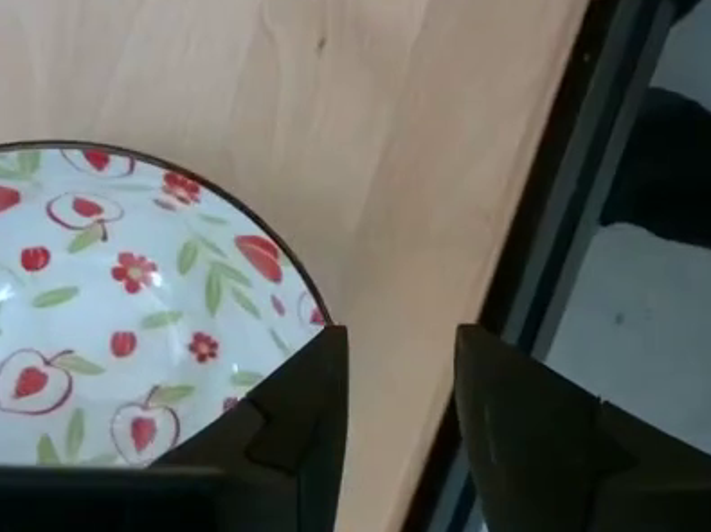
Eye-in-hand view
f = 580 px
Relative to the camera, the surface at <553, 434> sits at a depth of 7 centimeters.
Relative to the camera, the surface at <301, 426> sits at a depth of 7 centimeters.
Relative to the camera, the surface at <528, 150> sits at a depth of 19 centimeters.
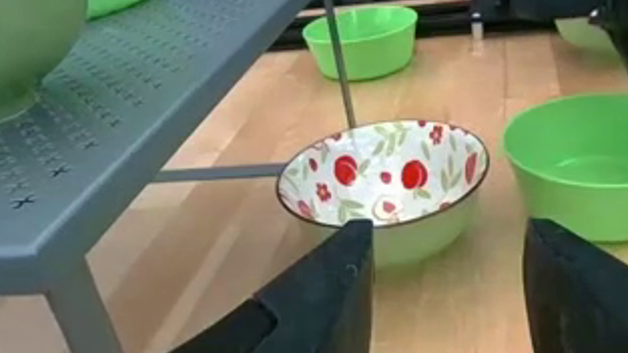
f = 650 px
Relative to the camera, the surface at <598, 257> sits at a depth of 9 centimeters.
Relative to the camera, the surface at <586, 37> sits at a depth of 56 centimeters.
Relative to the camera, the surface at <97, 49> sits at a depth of 32 centimeters.
